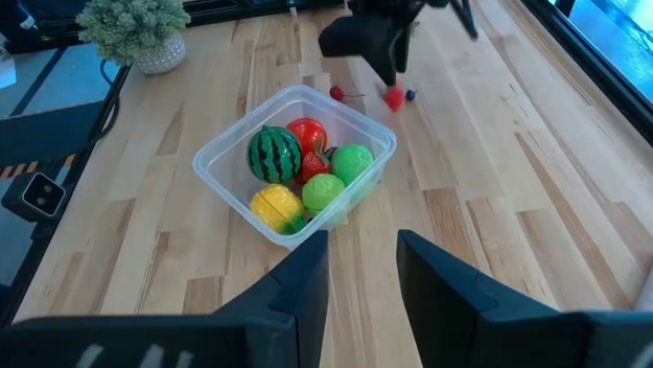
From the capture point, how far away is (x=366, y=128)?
387mm

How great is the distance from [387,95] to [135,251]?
0.380 meters

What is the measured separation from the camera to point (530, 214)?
0.362 metres

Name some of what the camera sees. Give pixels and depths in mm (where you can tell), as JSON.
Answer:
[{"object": "striped watermelon", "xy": [274, 154], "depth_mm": 373}, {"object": "cherry", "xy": [336, 93]}]

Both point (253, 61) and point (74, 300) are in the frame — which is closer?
point (74, 300)

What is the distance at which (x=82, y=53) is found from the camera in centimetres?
72.0

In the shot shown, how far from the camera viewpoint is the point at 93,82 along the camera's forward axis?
646 millimetres

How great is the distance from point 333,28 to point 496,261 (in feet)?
0.932

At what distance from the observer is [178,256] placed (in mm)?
389

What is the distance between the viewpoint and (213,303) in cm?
35.0

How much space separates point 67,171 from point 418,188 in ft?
1.586

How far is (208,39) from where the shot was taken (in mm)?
687

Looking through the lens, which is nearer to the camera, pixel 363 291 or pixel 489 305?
pixel 489 305

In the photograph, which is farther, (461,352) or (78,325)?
(461,352)

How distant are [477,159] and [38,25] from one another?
959 millimetres

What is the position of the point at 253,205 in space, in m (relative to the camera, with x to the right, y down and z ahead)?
(-0.078, 0.023, 0.374)

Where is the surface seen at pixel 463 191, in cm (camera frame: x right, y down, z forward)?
(15.7, 0.9, 39.0)

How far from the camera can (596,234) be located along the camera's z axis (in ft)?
1.115
